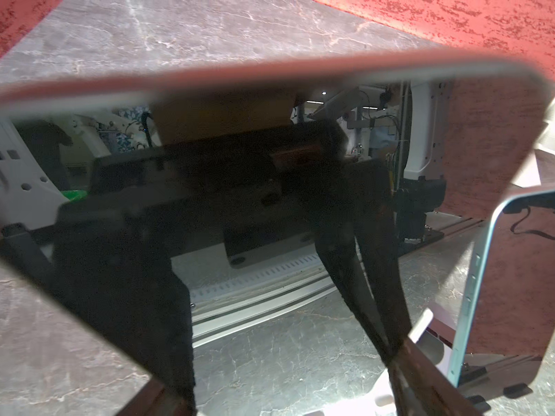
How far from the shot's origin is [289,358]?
0.21m

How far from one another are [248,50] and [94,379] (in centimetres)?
39.2

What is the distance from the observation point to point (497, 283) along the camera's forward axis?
0.12 meters

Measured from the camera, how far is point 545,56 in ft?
1.31

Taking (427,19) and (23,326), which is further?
(427,19)

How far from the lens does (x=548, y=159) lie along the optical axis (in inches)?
12.92

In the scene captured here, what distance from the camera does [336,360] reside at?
214 millimetres

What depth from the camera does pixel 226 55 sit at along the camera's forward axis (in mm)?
343

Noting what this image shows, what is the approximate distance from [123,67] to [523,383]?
19.57 inches

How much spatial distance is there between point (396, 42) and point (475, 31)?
160mm

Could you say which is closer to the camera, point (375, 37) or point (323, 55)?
point (323, 55)

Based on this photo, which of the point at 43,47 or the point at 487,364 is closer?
the point at 487,364

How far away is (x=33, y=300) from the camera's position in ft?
0.71

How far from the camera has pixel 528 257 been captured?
0.12 m

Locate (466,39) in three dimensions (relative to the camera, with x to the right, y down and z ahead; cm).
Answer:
(36.0, -30.0, 41.6)

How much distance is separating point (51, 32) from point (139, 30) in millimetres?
103

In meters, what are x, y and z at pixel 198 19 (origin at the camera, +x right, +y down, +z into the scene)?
(-0.118, -0.269, 0.365)

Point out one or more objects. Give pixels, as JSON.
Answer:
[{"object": "dark glossy phone", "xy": [289, 180]}]
